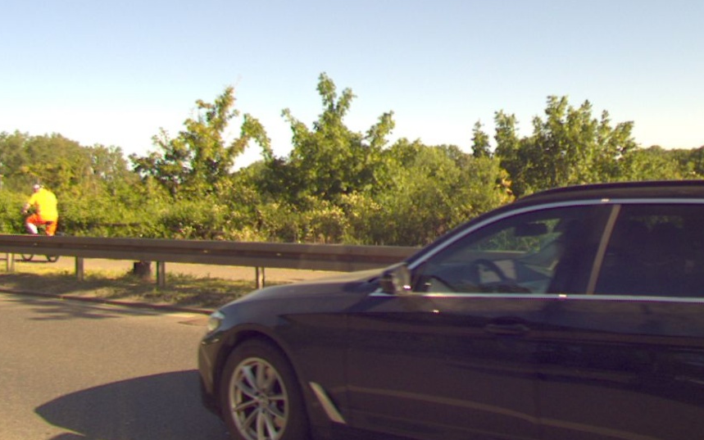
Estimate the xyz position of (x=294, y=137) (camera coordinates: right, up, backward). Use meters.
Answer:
(-1.30, 1.91, -19.41)

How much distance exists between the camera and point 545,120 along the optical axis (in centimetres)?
1738

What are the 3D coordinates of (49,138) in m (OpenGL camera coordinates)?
(-11.09, 3.02, -31.84)

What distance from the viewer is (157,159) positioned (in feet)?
73.7

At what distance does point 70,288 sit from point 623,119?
37.9 feet

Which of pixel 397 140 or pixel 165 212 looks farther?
pixel 165 212

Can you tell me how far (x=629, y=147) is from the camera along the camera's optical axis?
17509mm

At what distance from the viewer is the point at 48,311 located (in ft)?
36.0

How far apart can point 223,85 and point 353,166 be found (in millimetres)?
6558

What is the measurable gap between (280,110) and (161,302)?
9.47 meters

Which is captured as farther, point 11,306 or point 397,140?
point 397,140

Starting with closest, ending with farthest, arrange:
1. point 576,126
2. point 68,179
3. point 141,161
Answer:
point 576,126 → point 141,161 → point 68,179

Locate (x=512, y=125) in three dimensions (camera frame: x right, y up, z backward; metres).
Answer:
(3.41, 1.95, -16.96)

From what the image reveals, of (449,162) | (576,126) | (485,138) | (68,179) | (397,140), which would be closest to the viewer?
(449,162)

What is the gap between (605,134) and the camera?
56.3 feet

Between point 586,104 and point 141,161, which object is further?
point 141,161

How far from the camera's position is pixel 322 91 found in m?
20.4

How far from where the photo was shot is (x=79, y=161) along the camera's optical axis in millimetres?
32623

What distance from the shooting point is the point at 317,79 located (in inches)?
805

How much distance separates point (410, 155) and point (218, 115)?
7.29 meters

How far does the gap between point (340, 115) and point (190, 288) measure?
966 centimetres

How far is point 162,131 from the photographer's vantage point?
21.9 meters

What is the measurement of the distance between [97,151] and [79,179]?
128cm
